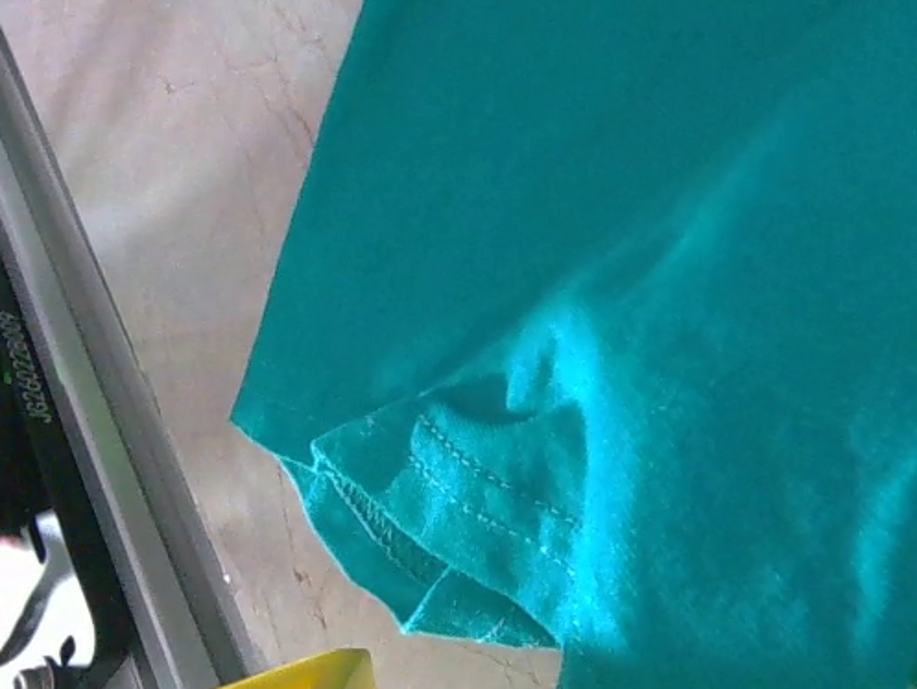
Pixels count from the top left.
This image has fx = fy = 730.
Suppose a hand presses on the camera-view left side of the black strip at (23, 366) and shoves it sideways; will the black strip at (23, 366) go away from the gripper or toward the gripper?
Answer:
Toward the gripper.
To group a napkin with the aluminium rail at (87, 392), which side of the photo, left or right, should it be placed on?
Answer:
Left.
